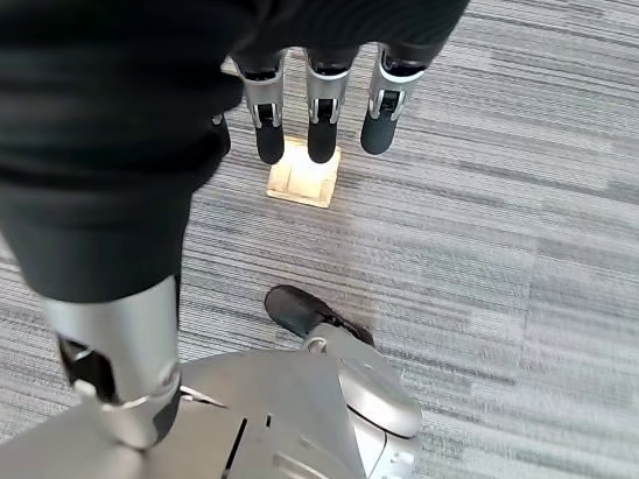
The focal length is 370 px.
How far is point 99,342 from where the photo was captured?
0.06m

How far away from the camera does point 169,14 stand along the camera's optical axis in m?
0.05

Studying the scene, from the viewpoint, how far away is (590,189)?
0.61 m

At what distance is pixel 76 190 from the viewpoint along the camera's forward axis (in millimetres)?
49

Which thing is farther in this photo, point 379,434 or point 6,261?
point 6,261

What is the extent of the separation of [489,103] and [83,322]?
0.67 meters

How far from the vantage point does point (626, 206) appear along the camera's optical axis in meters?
0.61

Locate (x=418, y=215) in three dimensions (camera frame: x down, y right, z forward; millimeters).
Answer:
(-38, 153, 599)

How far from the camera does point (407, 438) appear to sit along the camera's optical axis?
1.026ft

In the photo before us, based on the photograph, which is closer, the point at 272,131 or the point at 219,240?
the point at 272,131

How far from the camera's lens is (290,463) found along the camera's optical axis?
0.402ft

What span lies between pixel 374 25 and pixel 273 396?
0.14m

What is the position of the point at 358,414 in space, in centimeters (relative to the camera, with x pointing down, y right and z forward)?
(14.0, 3.1, 29.8)

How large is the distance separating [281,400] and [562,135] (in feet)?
2.10

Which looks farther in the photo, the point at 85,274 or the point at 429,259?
the point at 429,259

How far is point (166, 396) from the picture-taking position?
0.08 meters

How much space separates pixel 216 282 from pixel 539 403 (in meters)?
0.53
